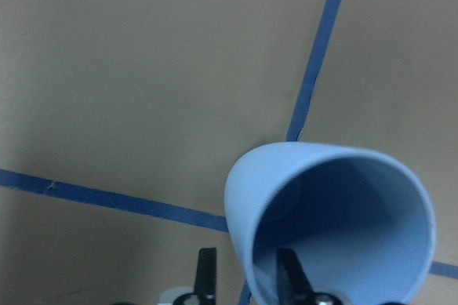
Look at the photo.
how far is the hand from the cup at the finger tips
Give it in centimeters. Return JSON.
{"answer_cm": 7.8}
